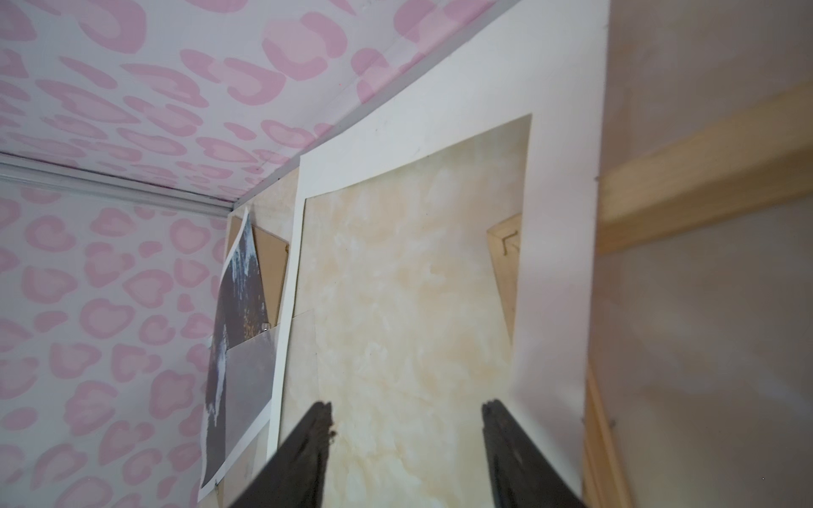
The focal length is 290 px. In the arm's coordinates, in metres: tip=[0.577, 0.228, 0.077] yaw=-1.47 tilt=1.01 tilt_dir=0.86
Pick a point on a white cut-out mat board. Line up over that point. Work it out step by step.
White cut-out mat board: pixel (559, 220)
Where the gripper would land: (493, 387)
Error right in the image ≈ 0.044 m
Error up in the image ≈ 0.061 m
Image right, in the arm's axes = (cos(yaw), sin(yaw)) = (cos(-1.47), sin(-1.47)) = (0.101, -0.995)
Image up, in the arm's axes = (-sin(yaw), cos(yaw)) = (0.995, 0.101)
Move = error right · image right + error up · image up = 0.044 · (0.101, -0.995) + 0.061 · (0.995, 0.101) = (0.065, -0.038) m
Target = tip + move = (0.577, 0.228) + (0.065, -0.038) = (0.642, 0.190) m
Length of the move = √(0.065² + (-0.038)²) = 0.075 m
Already lined up (within 0.02 m)? 0.075 ≥ 0.02, so no
